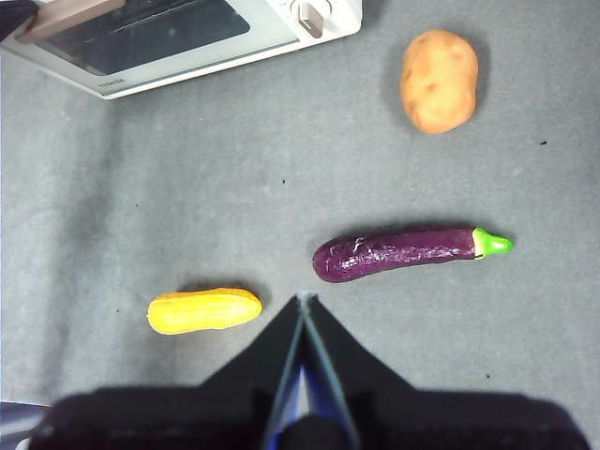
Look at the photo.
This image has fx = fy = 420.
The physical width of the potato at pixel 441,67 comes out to 6.2 centimetres.
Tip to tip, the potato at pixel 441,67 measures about 8.8 centimetres.
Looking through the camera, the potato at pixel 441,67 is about 35.2 centimetres away.
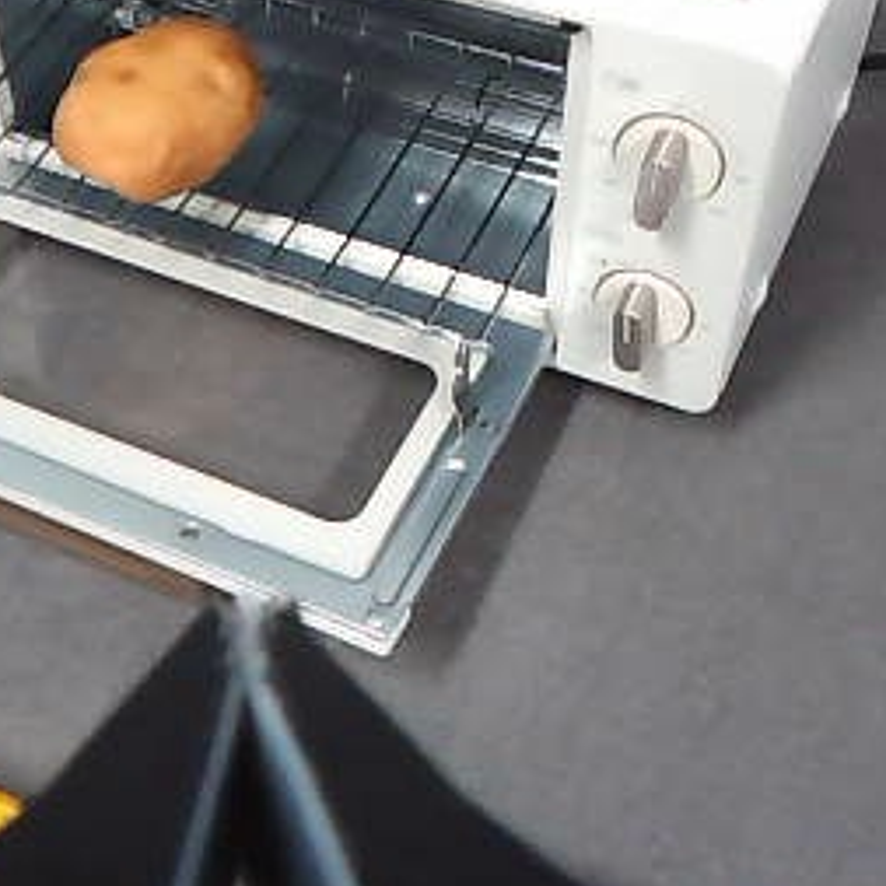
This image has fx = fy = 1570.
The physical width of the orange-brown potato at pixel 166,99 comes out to 8.4 centimetres.
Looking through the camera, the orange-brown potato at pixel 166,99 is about 59.2 centimetres away.
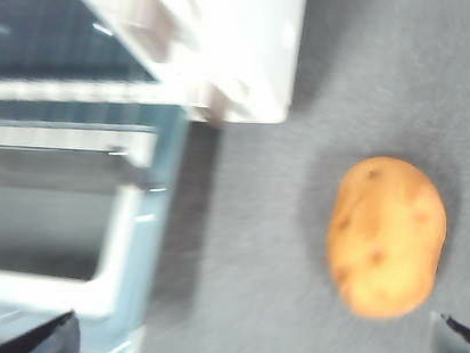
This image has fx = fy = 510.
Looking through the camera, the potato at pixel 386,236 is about 27.4 centimetres away.
